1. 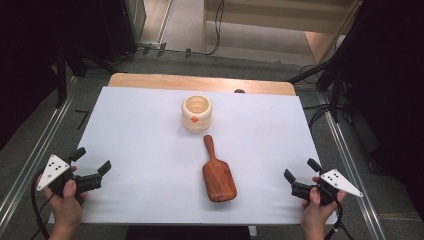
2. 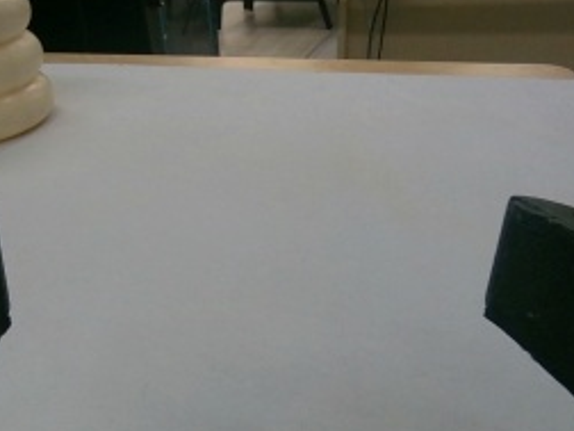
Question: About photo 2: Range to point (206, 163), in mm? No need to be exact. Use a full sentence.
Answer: The picture puts point (206, 163) at a depth of 302 millimetres.

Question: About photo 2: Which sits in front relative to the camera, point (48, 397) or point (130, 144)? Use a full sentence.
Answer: Between point (130, 144) and point (48, 397), the nearer to the camera turns out to be point (48, 397).

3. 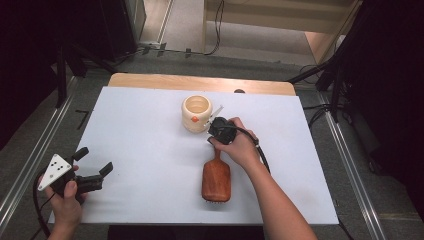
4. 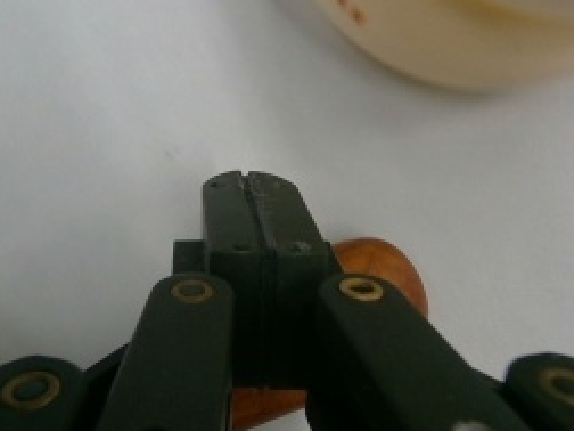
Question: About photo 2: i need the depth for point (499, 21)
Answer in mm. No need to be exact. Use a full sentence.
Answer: The distance between the lens and point (499, 21) is 1412 millimetres.

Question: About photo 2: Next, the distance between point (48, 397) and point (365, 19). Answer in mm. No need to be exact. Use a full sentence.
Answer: As the crow flies, point (48, 397) to point (365, 19) is 1537 millimetres.

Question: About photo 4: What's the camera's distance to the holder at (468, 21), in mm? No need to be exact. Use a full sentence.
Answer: The depth of the holder at (468, 21) is 110 millimetres.

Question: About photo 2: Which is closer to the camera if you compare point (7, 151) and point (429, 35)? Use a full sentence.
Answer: The nearer to the camera, of point (7, 151) and point (429, 35), is point (7, 151).

